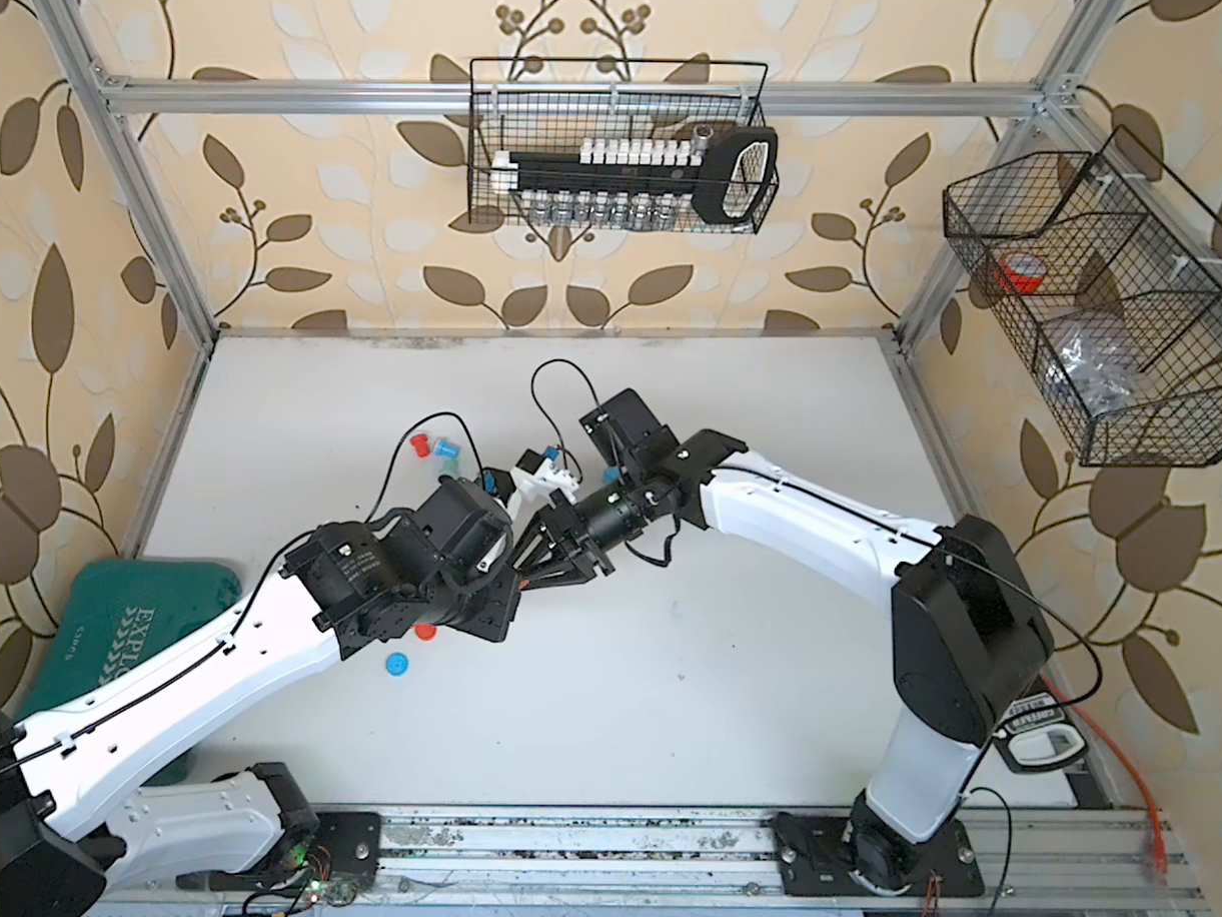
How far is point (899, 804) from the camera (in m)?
0.624
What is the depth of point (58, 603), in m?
0.878
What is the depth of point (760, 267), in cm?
116.9
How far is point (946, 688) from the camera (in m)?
0.478
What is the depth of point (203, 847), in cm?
56.3
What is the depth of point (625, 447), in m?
0.713
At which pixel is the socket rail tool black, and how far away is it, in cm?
(724, 172), 84.6 cm
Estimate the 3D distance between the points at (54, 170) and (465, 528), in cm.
73.3
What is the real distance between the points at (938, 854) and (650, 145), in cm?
80.0
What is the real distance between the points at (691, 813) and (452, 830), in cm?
25.4
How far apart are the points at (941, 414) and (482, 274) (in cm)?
77.1
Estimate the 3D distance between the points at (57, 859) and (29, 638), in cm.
54.9
